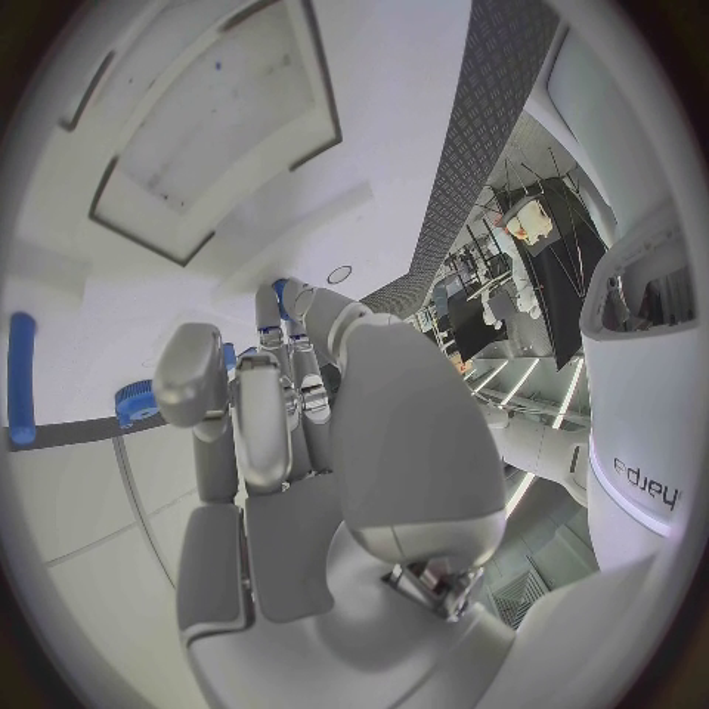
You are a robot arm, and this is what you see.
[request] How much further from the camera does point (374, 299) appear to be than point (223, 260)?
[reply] 8.0 inches.
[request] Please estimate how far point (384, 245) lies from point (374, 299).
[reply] 5.1 inches.
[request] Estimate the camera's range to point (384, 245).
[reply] 6.4 inches.
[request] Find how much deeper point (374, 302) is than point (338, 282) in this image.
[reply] 5.0 inches.
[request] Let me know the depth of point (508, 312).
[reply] 69.8 inches.
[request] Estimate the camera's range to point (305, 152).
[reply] 1.9 inches.
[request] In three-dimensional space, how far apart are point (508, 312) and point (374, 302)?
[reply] 91.2 inches.
